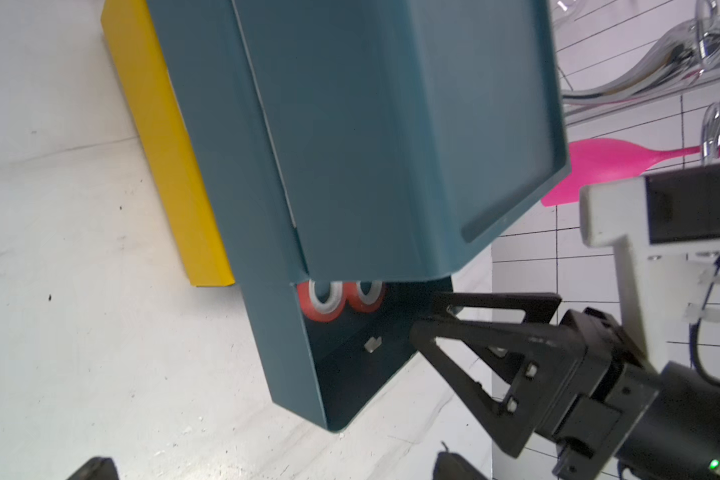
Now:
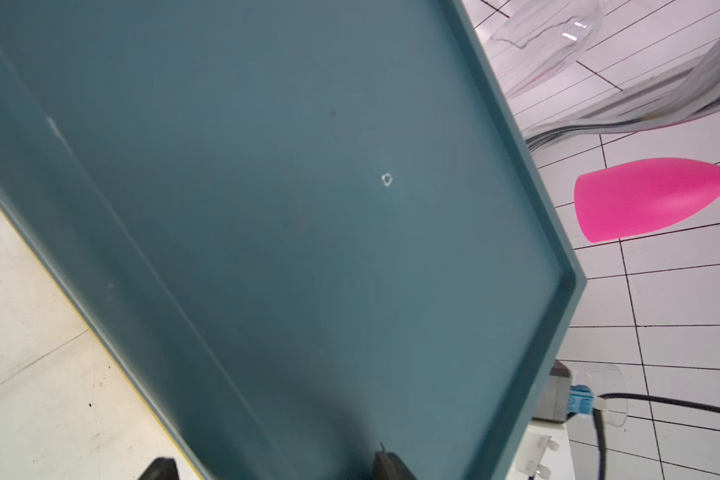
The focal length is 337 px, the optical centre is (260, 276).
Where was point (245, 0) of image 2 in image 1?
out of view
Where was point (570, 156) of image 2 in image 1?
hidden
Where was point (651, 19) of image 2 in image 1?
[615, 29]
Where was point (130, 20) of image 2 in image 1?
out of view
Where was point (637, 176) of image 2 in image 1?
[587, 147]
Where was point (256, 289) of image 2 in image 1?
out of view
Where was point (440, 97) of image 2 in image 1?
out of view
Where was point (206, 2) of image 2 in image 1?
out of view
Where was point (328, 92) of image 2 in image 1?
out of view
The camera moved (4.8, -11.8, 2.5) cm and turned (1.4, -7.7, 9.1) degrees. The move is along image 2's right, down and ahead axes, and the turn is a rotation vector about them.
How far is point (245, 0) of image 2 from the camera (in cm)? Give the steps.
Match in image 1: out of view, so can't triangulate
Depth ≈ 9.9 cm
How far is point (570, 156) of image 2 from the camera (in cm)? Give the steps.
Match in image 1: hidden, so can't triangulate
Depth ≈ 61.1 cm
